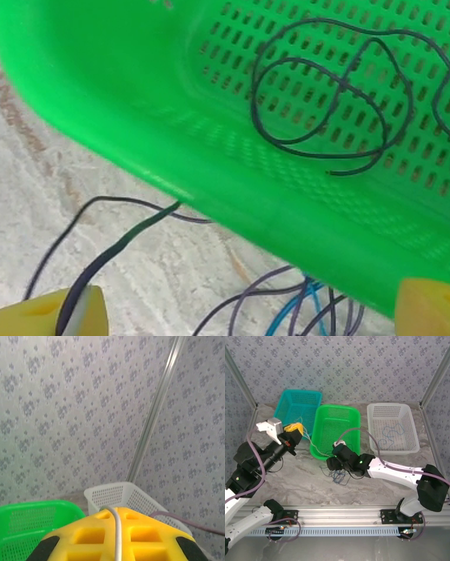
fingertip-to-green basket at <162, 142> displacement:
left: 2.4 centimeters; up: 1.3 centimeters; forward: 4.7 centimeters
